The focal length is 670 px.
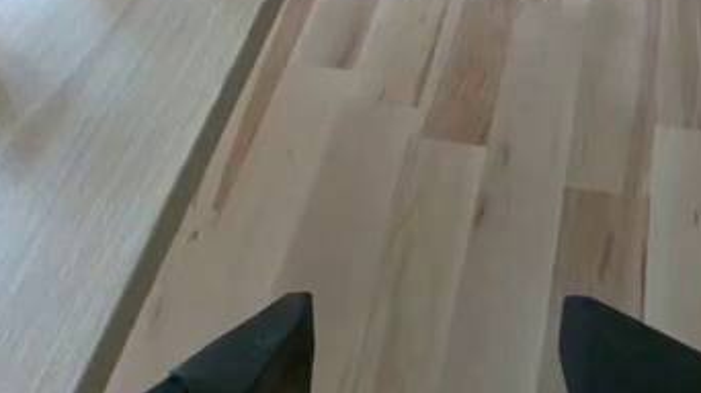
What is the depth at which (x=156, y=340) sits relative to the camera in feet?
1.096

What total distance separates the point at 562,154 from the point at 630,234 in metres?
0.058

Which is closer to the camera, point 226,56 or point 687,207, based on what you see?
point 226,56

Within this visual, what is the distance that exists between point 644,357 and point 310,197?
294 mm

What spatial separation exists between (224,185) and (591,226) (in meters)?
0.200

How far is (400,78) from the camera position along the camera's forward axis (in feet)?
1.324

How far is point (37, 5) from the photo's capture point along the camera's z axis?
25.2 centimetres

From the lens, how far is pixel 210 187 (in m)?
0.380

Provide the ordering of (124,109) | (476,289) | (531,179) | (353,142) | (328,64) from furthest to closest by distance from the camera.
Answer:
(328,64)
(353,142)
(531,179)
(476,289)
(124,109)

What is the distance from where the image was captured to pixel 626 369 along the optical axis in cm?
8.1

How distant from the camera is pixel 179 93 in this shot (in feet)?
0.718

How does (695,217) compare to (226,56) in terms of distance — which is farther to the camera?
(695,217)

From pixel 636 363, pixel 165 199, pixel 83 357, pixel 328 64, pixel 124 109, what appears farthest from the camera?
pixel 328 64

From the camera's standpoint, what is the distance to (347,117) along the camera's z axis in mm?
393

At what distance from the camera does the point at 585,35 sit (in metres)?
0.400

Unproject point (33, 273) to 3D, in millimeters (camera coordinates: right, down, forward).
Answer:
(-88, 22, 189)

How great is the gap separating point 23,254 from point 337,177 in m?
0.199

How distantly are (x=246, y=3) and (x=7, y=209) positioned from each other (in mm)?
104

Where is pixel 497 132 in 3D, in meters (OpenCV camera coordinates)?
(0.083, -0.036, 0.371)

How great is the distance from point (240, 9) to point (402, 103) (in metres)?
0.171

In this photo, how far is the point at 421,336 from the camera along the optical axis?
314 mm

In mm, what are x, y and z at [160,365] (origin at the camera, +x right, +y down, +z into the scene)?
(-92, 83, 327)

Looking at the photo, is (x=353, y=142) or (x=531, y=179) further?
(x=353, y=142)
